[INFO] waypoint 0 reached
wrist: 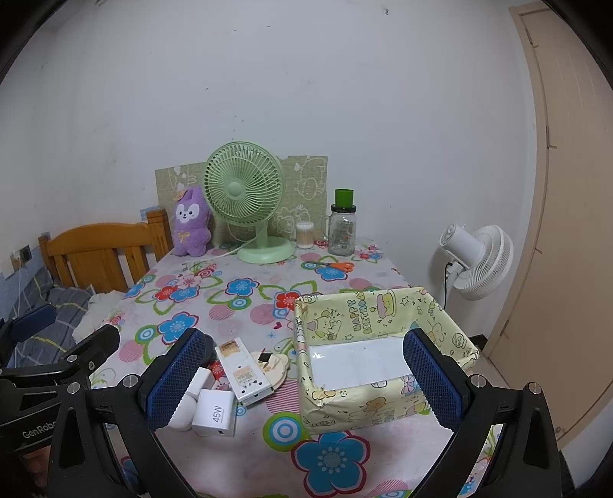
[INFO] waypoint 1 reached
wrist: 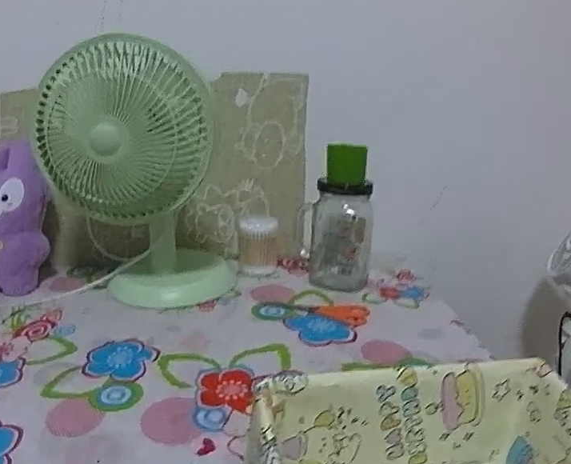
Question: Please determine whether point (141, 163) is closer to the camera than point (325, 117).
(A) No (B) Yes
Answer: B

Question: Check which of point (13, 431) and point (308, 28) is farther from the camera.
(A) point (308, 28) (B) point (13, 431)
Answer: A

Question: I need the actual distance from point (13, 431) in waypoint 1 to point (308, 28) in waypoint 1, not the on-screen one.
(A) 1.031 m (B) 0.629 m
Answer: B

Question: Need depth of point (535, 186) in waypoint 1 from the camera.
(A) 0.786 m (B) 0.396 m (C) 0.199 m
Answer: A

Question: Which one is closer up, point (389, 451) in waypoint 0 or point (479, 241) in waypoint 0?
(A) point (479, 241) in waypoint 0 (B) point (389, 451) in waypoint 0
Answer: B

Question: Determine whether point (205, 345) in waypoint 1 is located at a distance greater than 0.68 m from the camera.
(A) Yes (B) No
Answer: B

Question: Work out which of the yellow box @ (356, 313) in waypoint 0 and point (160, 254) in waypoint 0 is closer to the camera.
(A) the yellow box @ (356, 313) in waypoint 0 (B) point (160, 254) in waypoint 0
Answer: A

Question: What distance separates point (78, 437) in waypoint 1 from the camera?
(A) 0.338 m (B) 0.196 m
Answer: A

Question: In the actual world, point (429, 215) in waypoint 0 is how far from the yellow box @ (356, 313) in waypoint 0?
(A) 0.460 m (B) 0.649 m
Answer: B

